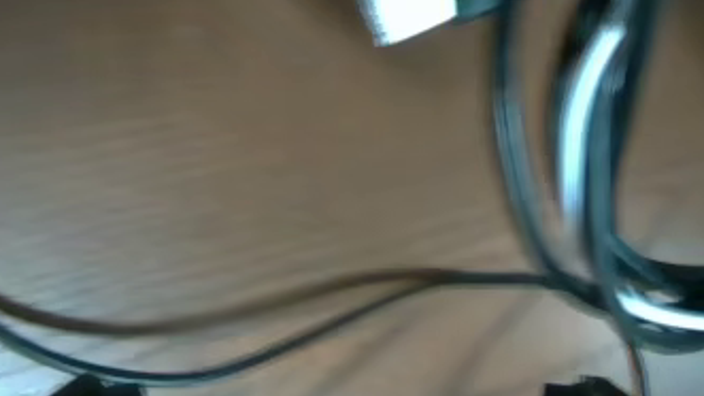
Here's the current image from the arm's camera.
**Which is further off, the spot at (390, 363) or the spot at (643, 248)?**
spot at (643, 248)

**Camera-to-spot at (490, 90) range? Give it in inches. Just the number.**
12.1

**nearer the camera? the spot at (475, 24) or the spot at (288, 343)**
spot at (288, 343)

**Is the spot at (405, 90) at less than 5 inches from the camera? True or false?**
False.

